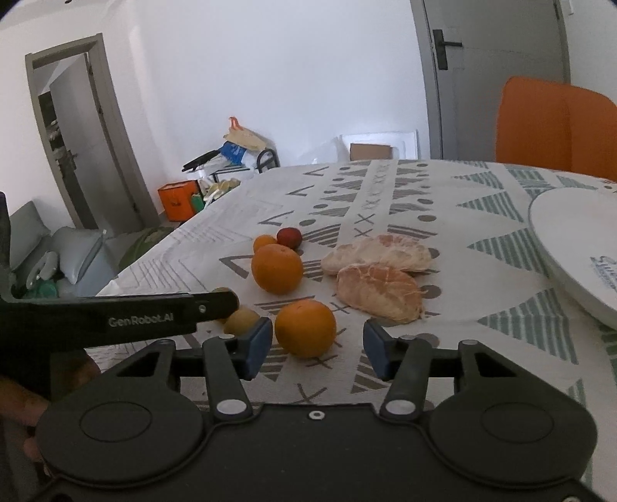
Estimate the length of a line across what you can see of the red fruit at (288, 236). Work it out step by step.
True span ≈ 2.4 cm
Opposite edges: (278, 232), (301, 241)
Span in the image = √((301 − 278)² + (241 − 232)²) = 25 px
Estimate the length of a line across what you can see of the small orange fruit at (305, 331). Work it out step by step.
True span ≈ 3.5 cm
Opposite edges: (305, 299), (305, 357)
Span in the image = 357 − 299 = 58 px
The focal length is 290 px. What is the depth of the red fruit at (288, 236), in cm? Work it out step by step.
Distance = focal length × true span ÷ span in the image = 290 × 2.4 ÷ 25 = 27.8 cm
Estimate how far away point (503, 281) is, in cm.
18.8
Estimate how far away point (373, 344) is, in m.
0.108
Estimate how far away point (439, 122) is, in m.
1.367
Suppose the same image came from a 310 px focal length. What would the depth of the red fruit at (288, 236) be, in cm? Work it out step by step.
Distance = focal length × true span ÷ span in the image = 310 × 2.4 ÷ 25 = 29.8 cm
